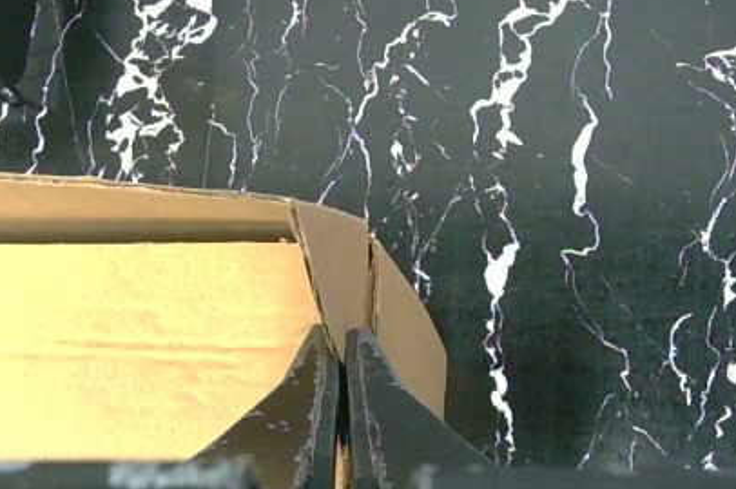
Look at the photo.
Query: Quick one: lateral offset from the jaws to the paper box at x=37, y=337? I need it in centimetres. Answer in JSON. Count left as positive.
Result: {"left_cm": 7.8}
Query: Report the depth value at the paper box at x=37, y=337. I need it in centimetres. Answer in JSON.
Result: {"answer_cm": 18.0}
